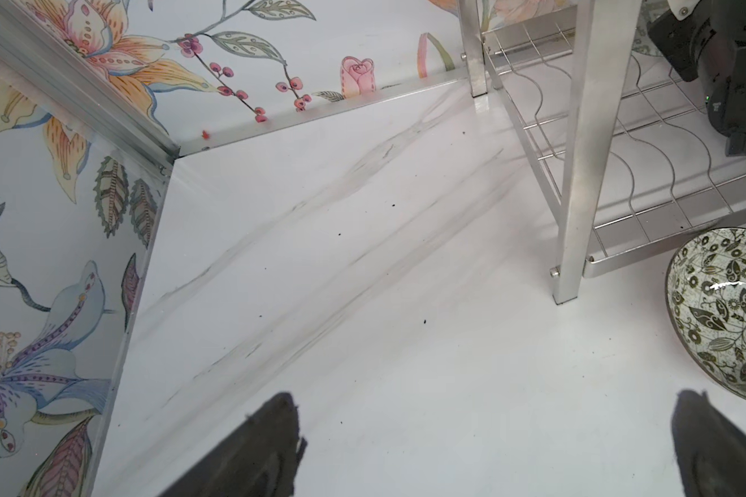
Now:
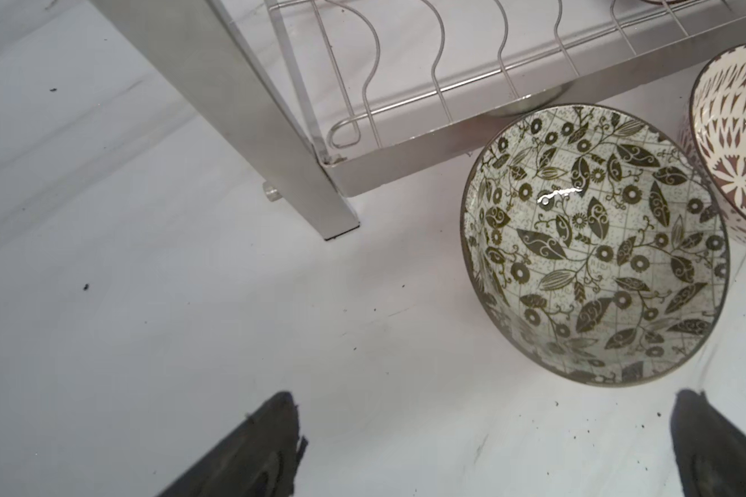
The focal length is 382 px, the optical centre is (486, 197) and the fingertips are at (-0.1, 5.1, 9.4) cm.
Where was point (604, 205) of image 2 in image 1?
out of view
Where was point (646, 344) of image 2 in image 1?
out of view
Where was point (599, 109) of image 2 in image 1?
out of view
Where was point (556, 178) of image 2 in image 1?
[715, 273]
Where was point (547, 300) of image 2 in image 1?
[715, 357]
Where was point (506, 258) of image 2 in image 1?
[684, 326]
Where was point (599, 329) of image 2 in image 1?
out of view
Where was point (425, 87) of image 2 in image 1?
[626, 212]
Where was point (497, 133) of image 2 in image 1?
[680, 244]
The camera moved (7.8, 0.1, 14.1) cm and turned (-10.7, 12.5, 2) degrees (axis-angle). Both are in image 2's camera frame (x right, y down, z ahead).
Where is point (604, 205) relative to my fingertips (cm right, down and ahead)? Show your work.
Match in image 1: out of view, so can't triangulate
Depth by eye ≈ 21.3 cm
Right of the camera = (x - centre x) × depth / focal length = (604 - 486) × 21.3 / 382 = 6.6 cm
Down from the camera = (y - centre y) × depth / focal length = (205 - 197) × 21.3 / 382 = 0.4 cm
From the fingertips = (right, down, depth) - fingertips = (6.6, 0.4, 21.3) - (-0.1, 5.1, 9.4) = (6.7, -4.7, 11.9) cm
Between the fingers? no
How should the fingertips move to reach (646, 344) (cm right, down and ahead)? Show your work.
Match in image 1: out of view, so can't triangulate
Depth by eye ≈ 16.4 cm
Right of the camera ≈ 6.9 cm
Down from the camera ≈ 5.9 cm
From the fingertips = (right, down, depth) - fingertips = (6.9, 5.9, 16.4) - (-0.1, 5.1, 9.4) = (7.0, 0.8, 7.0) cm
Between the fingers? no
